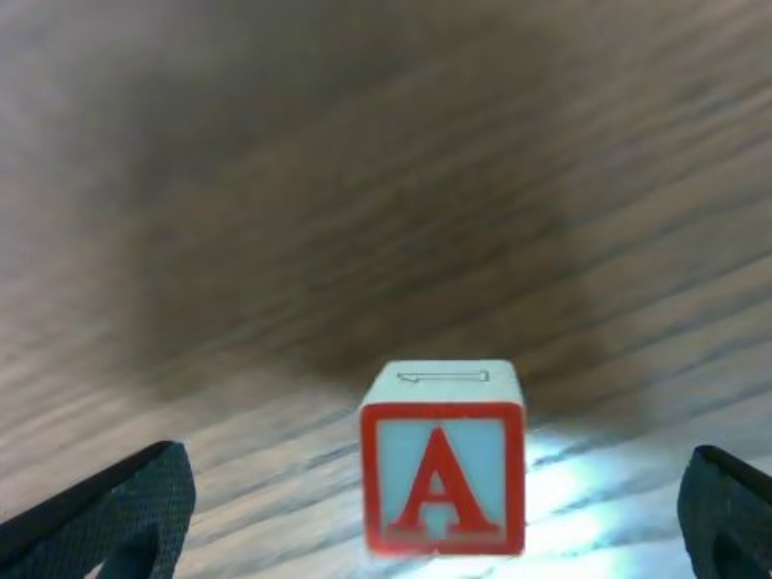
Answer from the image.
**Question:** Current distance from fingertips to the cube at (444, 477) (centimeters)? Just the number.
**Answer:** 0.4

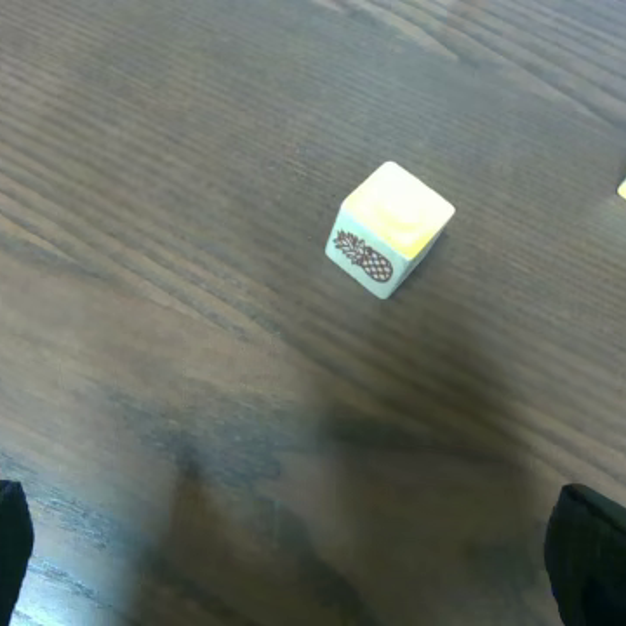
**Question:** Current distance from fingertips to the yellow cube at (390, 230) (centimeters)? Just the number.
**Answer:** 11.1

